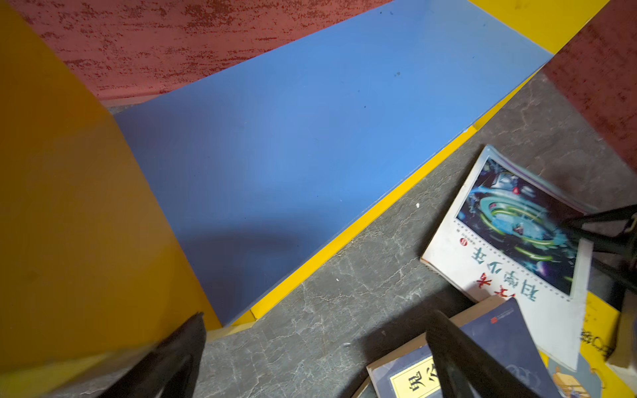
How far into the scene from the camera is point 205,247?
0.158m

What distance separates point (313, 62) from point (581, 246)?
1.484ft

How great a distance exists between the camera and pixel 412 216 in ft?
1.144

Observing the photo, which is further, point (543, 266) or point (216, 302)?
point (543, 266)

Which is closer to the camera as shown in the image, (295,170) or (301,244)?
(301,244)

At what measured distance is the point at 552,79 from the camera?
0.574 meters

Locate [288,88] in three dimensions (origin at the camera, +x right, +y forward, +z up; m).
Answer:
(-0.028, 0.230, 0.104)

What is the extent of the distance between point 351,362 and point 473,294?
17.6cm

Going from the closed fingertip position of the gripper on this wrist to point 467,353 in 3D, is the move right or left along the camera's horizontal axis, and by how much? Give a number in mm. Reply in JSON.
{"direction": "right", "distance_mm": 49}

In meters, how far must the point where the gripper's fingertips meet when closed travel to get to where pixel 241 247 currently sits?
0.086

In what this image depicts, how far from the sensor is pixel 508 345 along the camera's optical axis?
252 mm

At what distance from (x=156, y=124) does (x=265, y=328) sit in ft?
0.765

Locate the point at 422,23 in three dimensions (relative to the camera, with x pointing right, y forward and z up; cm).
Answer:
(14.7, 30.7, 22.3)

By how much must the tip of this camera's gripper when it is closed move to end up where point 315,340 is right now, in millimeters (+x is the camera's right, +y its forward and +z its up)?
(-1, 174, -109)

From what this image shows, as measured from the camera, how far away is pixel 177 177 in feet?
0.584

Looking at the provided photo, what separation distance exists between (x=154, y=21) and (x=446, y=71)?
1.353ft

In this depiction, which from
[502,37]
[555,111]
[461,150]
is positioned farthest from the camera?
[555,111]

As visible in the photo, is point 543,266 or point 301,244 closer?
point 301,244

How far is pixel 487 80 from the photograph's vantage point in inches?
10.55

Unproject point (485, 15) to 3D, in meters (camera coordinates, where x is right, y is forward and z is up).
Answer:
(0.251, 0.332, 0.253)

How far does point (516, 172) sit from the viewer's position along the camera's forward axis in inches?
15.46

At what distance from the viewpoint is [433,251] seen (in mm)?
307

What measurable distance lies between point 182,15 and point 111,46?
4.84 inches

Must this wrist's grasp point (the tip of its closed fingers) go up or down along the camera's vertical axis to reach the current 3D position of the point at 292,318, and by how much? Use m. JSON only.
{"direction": "down", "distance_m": 0.088}

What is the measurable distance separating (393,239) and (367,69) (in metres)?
0.215

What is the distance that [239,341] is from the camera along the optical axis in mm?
261

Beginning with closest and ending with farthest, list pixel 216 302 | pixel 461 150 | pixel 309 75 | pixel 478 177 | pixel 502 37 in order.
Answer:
pixel 216 302 < pixel 309 75 < pixel 502 37 < pixel 478 177 < pixel 461 150
